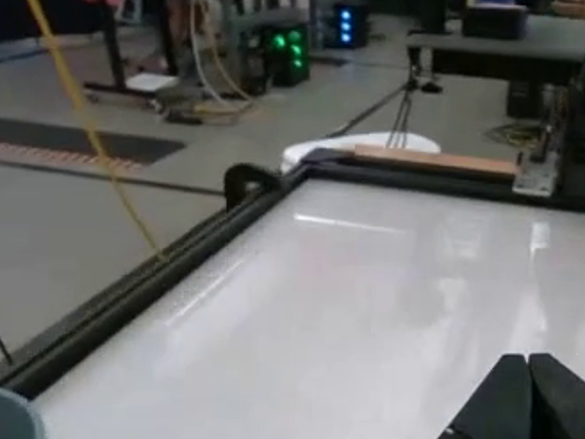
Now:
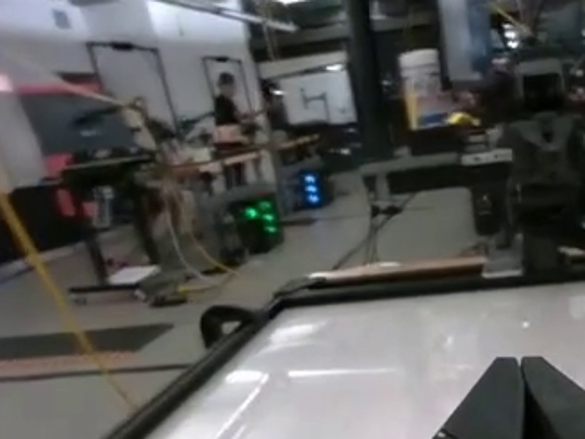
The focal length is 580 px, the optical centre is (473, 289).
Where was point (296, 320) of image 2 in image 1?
[320, 194]
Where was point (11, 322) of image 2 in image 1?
[22, 105]
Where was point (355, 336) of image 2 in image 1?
[376, 225]
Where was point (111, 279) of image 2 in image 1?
[128, 82]
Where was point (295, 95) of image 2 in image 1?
out of view
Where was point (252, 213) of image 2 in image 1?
[280, 41]
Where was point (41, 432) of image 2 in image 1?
[48, 226]
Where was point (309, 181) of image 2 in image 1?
[345, 17]
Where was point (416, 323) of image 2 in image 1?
[437, 225]
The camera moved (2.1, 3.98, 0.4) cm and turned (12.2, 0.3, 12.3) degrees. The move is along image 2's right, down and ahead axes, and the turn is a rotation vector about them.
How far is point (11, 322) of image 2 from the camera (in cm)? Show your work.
Match in image 1: (22, 105)
Lens distortion: too large to triangulate
Depth by eye ~ 416.4 cm
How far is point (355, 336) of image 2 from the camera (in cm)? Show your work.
Match in image 1: (376, 225)
Lens distortion: small
With the camera's turn undone = (376, 225) rotated by (-12.2, -0.3, -12.3) degrees = (374, 371)
Parallax in y = 371 - 336 = 35 px
Pixels from centre = 371 - 289 = 82 px
Depth = (focal length * move down - pixels from centre * move ahead) / parallax = (580 * 3.98 - 82 * 0.4) / 35 = (2308.4 - 32.8) / 35 = 2275.6 / 35 = 65.0 cm
